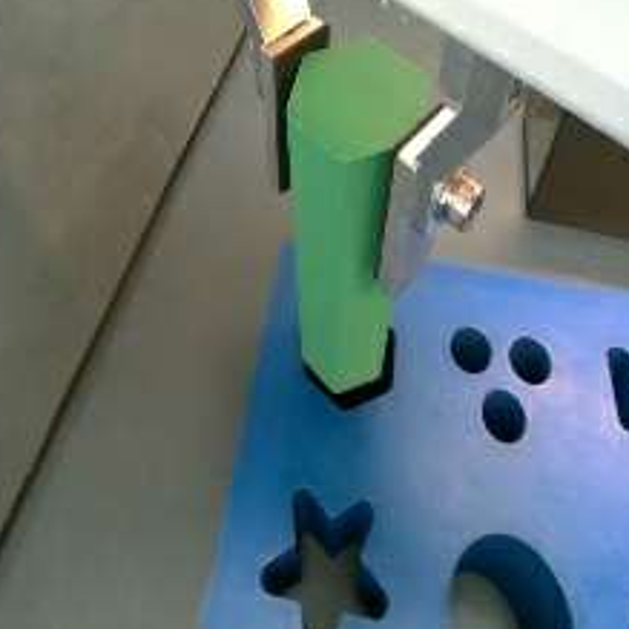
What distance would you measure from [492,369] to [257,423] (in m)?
0.105

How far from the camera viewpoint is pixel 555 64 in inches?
2.65

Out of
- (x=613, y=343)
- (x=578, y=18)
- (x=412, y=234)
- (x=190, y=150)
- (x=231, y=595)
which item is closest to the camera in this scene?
(x=578, y=18)

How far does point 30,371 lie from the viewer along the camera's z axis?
0.233 m

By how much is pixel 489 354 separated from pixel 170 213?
220 mm

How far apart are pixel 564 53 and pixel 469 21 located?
1.6 centimetres

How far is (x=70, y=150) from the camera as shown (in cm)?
26.6

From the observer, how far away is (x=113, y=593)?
0.688 ft

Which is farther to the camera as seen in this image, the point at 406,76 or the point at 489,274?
the point at 489,274

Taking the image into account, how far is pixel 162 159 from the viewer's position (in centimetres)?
31.6

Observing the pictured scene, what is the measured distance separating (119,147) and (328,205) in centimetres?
21.5

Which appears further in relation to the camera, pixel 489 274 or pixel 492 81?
pixel 489 274

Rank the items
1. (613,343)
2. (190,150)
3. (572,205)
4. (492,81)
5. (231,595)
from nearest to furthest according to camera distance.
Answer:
1. (492,81)
2. (231,595)
3. (613,343)
4. (572,205)
5. (190,150)

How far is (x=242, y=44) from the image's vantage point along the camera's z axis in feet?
1.313

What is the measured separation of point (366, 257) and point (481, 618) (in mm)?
139

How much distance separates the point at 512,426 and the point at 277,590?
0.382 ft

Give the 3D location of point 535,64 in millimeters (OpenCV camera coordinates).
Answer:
(35, -30, 70)

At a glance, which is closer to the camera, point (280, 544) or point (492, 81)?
point (492, 81)

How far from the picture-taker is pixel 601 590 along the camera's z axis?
6.32 inches

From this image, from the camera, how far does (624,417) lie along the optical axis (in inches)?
8.45

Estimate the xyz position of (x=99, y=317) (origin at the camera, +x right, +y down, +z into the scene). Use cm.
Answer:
(-12.7, 0.1, 26.5)

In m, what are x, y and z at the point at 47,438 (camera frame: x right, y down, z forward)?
(-0.145, 0.050, 0.243)

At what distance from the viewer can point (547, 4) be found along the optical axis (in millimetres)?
67
